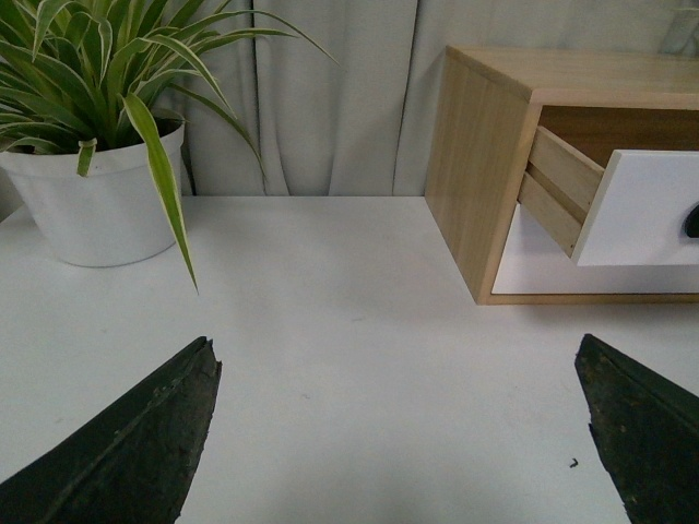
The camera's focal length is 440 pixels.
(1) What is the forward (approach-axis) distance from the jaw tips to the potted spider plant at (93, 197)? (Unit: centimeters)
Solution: 31
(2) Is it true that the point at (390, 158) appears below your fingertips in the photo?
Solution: no
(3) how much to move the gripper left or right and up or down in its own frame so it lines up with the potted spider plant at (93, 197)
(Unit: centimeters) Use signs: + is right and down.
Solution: [-25, 8]
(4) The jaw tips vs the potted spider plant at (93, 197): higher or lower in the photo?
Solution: lower
